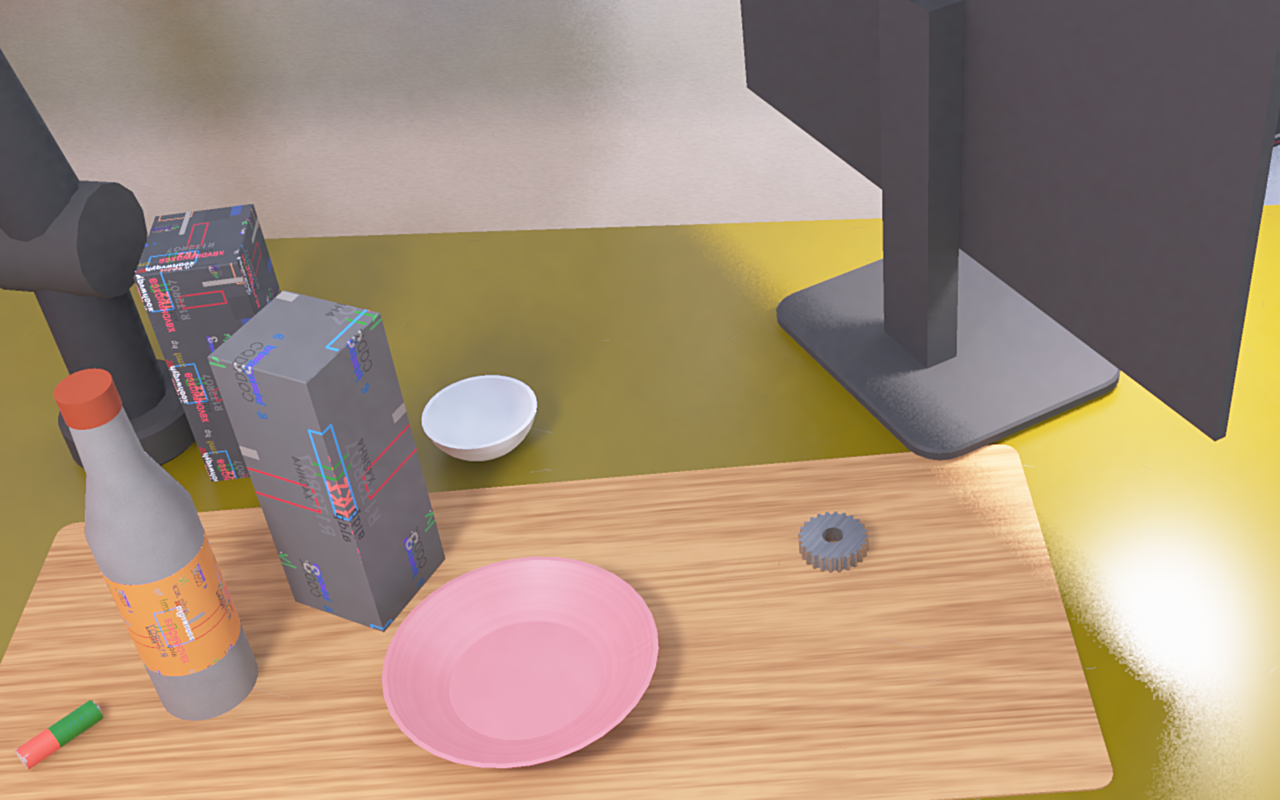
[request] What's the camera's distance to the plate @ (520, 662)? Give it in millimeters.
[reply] 917 mm.
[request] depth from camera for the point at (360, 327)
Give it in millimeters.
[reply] 867 mm.
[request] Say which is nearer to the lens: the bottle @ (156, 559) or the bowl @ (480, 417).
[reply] The bottle.
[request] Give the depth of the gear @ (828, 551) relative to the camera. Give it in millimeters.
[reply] 950 mm.
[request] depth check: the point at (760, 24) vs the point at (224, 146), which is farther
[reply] The point at (224, 146).
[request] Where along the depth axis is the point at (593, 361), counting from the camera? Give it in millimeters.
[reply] 1154 mm.
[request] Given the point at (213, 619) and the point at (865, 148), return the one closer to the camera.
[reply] The point at (213, 619).
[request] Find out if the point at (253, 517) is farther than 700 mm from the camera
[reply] Yes.
